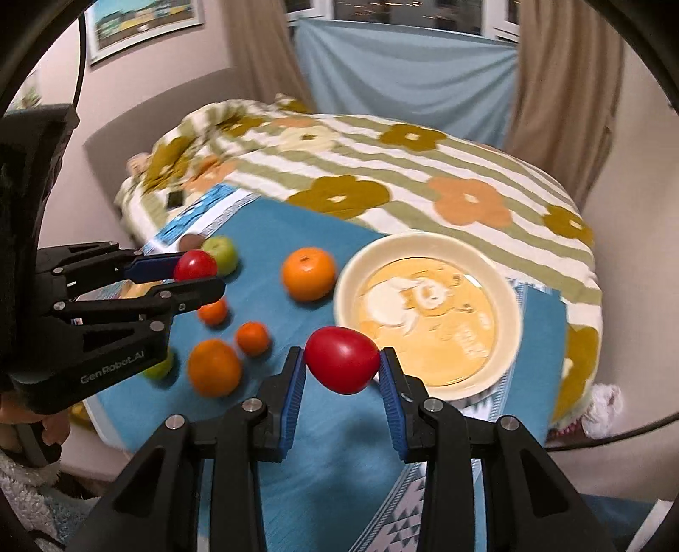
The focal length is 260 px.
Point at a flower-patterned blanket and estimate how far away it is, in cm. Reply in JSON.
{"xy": [382, 175], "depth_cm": 76.5}
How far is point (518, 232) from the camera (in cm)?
60.8
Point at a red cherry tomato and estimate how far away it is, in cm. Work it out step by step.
Pixel: (340, 357)
Edges: (308, 338), (371, 378)
Size in pixels = sqrt((371 - 308)^2 + (378 - 338)^2) = 75 px
True size ≈ 3.2 cm
Distance from the camera = focal length * true size / size in pixels = 260 * 3.2 / 75 = 11.1 cm
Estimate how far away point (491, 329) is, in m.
0.25
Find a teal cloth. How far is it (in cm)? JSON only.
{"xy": [446, 81], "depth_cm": 96.0}
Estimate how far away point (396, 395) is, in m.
0.08
